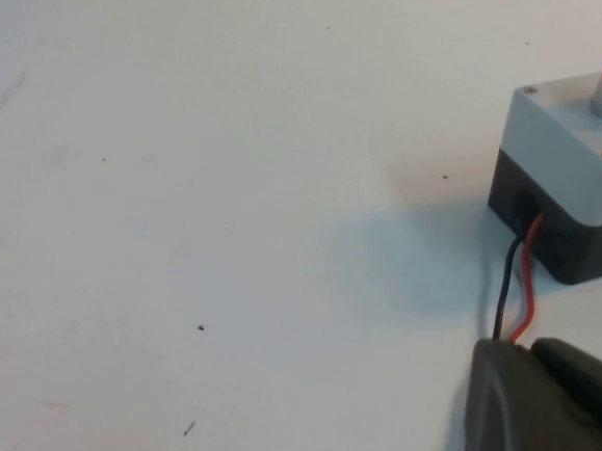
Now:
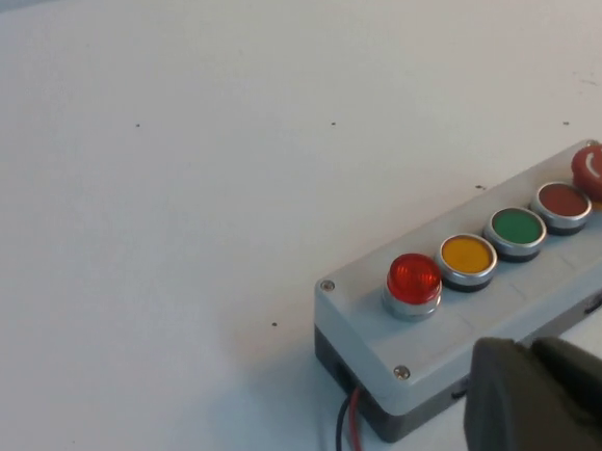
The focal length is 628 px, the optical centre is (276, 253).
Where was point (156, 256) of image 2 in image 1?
[329, 114]
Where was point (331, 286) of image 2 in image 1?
[533, 91]
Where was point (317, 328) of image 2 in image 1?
[503, 153]
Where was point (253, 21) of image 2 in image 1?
out of view
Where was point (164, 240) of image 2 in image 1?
[339, 105]
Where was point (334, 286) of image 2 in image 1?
[536, 91]
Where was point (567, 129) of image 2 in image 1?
out of view
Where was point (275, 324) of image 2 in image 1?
[445, 177]
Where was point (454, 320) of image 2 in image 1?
out of view
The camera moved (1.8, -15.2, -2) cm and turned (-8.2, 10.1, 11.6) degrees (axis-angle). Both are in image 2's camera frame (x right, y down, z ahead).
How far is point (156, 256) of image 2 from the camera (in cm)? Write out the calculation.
Same point in image 1: (329, 114)
Lens distortion: small
Without the rotation = (329, 114) rotated by (8.2, -10.1, -11.6) degrees = (178, 19)
Shift in y = 19 - 256 = -237 px
Pixels from centre = 19 - 253 = -234 px
Depth = (focal length * move down - pixels from centre * move ahead) / shift = (628 * (-15.2) - (-234) * (-2)) / (-237) = (-9545.6 - 468) / (-237) = -10013.6 / (-237) = 42.3 cm
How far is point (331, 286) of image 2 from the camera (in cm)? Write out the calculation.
Same point in image 1: (533, 91)
Lens distortion: small
Without the rotation = (533, 91) rotated by (8.2, -10.1, -11.6) degrees = (376, -36)
Shift in y = -36 - 286 = -322 px
Pixels from centre = -36 - 253 = -289 px
Depth = (focal length * move down - pixels from centre * move ahead) / shift = (628 * (-15.2) - (-289) * (-2)) / (-322) = (-9545.6 - 578) / (-322) = -10123.6 / (-322) = 31.4 cm
